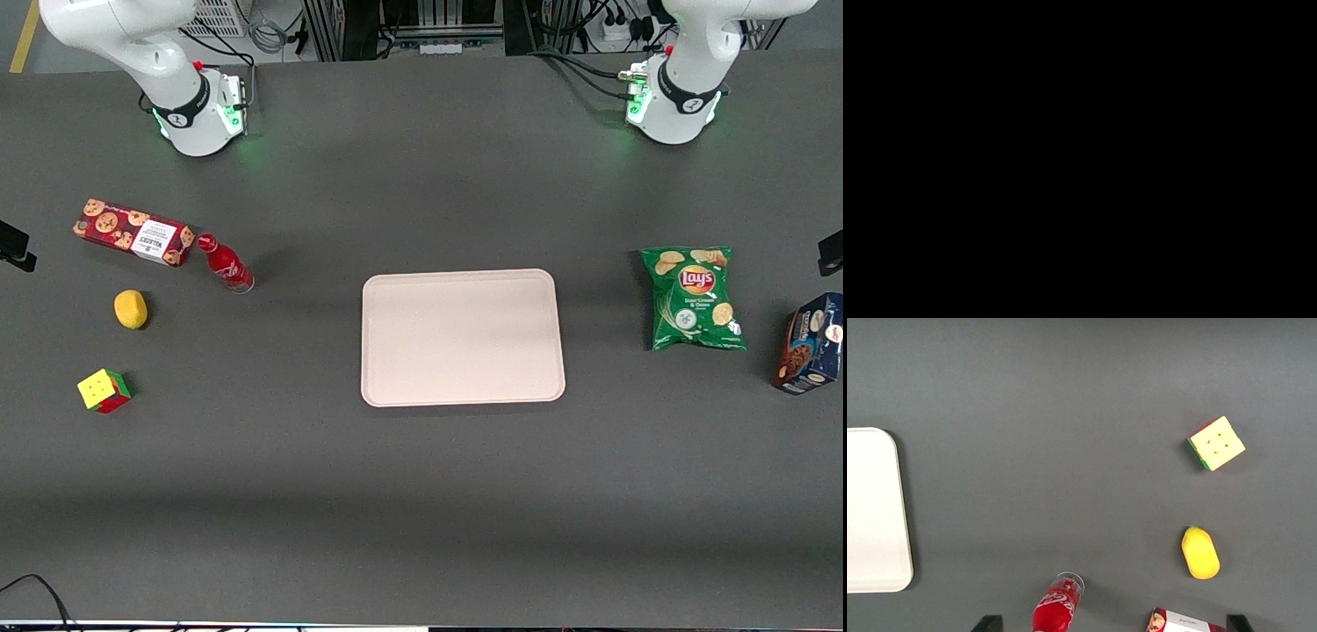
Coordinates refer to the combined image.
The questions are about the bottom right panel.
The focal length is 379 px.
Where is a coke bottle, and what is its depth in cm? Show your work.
Location: (1051, 617)
Opposite edges: (1035, 607), (1069, 625)
Apparent size = sqrt((1069 - 1035)^2 + (625 - 607)^2) = 38 px
Physical size ≈ 5.3 cm
Distance = focal length * physical size / apparent size = 379 * 5.3 / 38 = 52.9 cm
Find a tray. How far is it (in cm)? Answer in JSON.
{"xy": [857, 512], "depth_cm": 60.4}
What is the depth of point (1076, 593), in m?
0.578
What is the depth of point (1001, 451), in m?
0.590
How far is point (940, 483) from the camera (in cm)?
59.8
